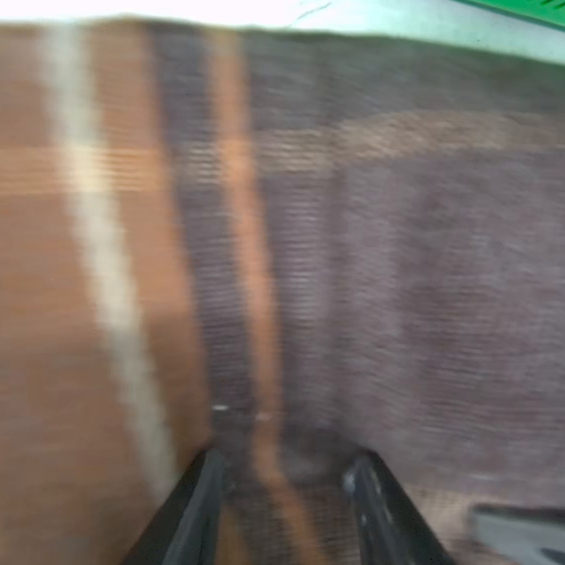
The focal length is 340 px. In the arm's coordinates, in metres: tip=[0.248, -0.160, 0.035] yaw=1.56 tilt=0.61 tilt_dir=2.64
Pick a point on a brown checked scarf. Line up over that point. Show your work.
Brown checked scarf: pixel (164, 239)
Spot straight below the gripper: (290, 464)
Error right in the image ≈ -0.036 m
Error up in the image ≈ 0.061 m
Image right, in the arm's axes = (cos(yaw), sin(yaw)) = (cos(1.56), sin(1.56)) = (0.011, 1.000)
Image up, in the arm's axes = (-sin(yaw), cos(yaw)) = (-1.000, 0.011)
Move = error right × image right + error up × image up = -0.036 × (0.011, 1.000) + 0.061 × (-1.000, 0.011) = (-0.061, -0.035) m
New position = tip + move = (0.248, -0.160) + (-0.061, -0.035) = (0.187, -0.195) m
Length of the move = √((-0.061)² + (-0.035)²) = 0.070 m
Lined up before moving (within 0.02 m)? 0.070 ≥ 0.02, so no
